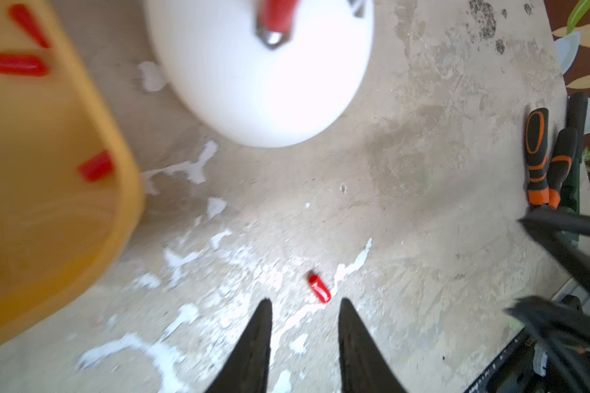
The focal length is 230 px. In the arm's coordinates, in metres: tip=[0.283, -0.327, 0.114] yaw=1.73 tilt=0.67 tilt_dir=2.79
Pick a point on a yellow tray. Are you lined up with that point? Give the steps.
Yellow tray: at (55, 225)
Going straight down, the gripper lands at: (263, 260)
Gap right in the picture ≈ -0.128 m
Gap up in the picture ≈ 0.031 m
Picture right, in the arm's axes = (cos(yaw), sin(yaw)) = (cos(1.73), sin(1.73)) = (-0.159, 0.987)
Picture up, in the arm's axes = (-sin(yaw), cos(yaw)) = (-0.987, -0.159)
Move = gap right * picture right + gap up * picture up = -0.128 * (-0.159, 0.987) + 0.031 * (-0.987, -0.159) = (-0.010, -0.131) m
New position = tip + move = (0.283, -0.327) + (-0.010, -0.131) = (0.273, -0.458) m
Length of the move = sqrt((-0.010)^2 + (-0.131)^2) = 0.131 m
Lined up (within 0.02 m)? 0.131 >= 0.02, so no
